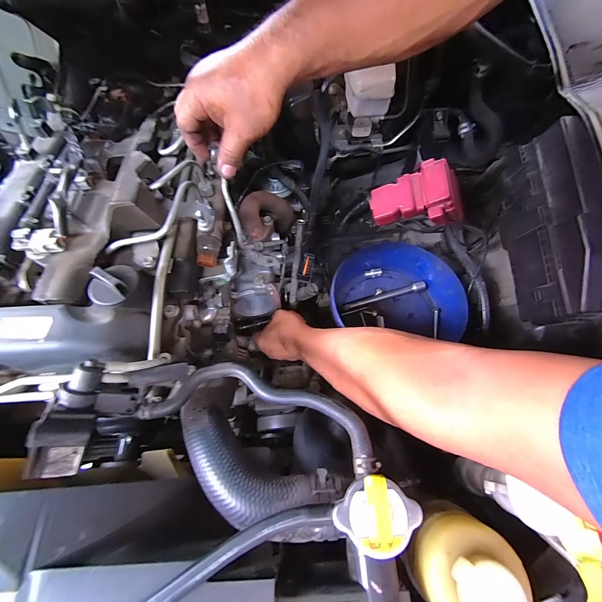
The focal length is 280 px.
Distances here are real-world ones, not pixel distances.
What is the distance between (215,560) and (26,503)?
0.157 m

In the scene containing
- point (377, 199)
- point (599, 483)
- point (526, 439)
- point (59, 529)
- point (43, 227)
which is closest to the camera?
point (599, 483)

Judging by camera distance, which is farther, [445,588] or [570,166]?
[570,166]

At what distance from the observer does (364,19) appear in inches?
9.32

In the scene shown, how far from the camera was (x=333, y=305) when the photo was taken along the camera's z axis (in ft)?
1.375

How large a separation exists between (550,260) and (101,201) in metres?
0.517

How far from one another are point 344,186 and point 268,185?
0.243m

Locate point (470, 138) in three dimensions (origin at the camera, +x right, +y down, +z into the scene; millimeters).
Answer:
(293, -282, 480)

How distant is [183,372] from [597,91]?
52.9 cm

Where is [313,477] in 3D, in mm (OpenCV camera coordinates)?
(11, 149, 234)

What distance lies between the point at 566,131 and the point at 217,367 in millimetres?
446

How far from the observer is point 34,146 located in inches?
14.48

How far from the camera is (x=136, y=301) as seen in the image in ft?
0.954

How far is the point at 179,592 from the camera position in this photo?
0.184 m

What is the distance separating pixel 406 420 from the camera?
0.240 metres

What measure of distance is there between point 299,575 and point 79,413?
0.211 meters

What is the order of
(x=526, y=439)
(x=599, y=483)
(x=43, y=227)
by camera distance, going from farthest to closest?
1. (x=43, y=227)
2. (x=526, y=439)
3. (x=599, y=483)

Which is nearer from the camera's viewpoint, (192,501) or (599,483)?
(599,483)

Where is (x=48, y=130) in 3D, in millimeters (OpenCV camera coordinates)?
(-349, -236, 382)

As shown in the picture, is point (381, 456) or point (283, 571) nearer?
point (283, 571)

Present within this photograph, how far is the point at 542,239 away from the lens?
31.6 cm

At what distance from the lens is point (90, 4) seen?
38.8cm

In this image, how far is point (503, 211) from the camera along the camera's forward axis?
38.9cm
